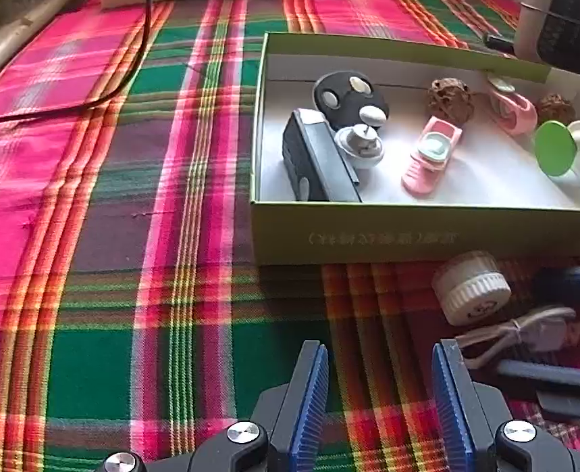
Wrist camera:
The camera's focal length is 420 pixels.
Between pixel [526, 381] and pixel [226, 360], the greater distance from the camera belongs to pixel [226, 360].
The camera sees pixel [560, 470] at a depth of five centimetres.
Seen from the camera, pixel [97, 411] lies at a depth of thirteen centimetres.
